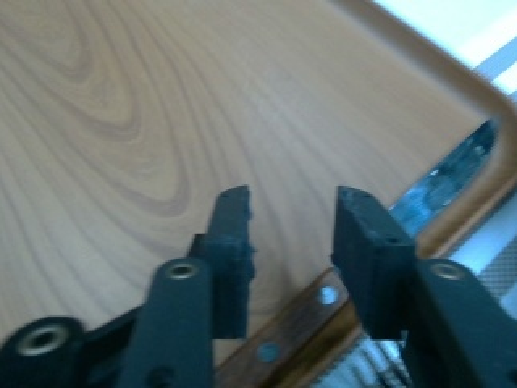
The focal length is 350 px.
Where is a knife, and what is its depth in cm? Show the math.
Pixel: (445, 173)
Edges: (437, 163), (460, 188)
Apparent span = sqrt((460 - 437)**2 + (188 - 163)**2) = 34 px
Real span ~ 1.4 cm
Distance from the camera = focal length * real span / apparent span = 350 * 1.4 / 34 = 14.4 cm
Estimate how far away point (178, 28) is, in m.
0.193
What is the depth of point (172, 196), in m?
0.147
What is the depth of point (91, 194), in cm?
14.8
